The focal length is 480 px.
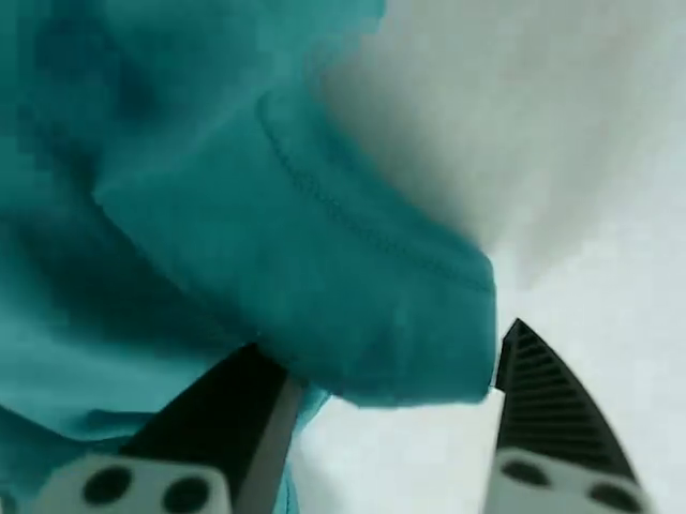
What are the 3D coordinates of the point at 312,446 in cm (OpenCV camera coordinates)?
(-1.4, 6.6, 17.0)

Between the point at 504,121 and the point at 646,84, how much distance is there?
0.100ft

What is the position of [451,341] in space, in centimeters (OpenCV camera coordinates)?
(2.5, 2.1, 12.4)

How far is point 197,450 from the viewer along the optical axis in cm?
8.3

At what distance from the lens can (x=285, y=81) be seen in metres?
0.10

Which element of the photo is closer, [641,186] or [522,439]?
[522,439]

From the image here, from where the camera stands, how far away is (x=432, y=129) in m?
0.11

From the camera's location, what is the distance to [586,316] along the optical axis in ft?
0.45

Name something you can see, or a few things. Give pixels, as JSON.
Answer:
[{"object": "shirt", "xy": [323, 246]}]

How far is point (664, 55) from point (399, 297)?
0.257 ft

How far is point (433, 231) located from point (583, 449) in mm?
59

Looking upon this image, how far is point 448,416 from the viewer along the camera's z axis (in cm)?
16.1

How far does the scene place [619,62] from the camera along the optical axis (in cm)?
10.3

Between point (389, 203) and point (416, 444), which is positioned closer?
point (389, 203)

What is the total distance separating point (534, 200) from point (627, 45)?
0.04 metres

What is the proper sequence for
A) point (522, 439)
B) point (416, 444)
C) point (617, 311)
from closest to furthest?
point (522, 439), point (617, 311), point (416, 444)

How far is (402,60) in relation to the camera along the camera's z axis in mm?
106

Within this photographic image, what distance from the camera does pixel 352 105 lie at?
110 mm
